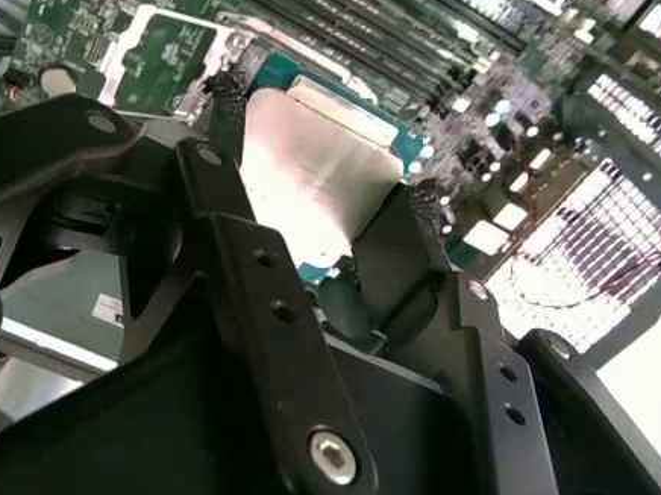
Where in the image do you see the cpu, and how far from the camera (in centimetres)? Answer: (316, 186), 15.0cm
